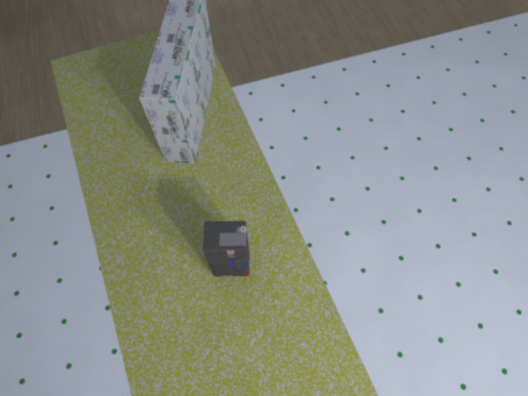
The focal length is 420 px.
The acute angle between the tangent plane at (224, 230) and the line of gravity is 90 degrees.
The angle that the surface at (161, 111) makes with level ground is 90 degrees.
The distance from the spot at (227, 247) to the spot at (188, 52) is 8.2 in.
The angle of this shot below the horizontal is 64 degrees.
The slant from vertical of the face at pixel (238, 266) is 0 degrees.
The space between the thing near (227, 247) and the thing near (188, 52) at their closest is 4.6 in.
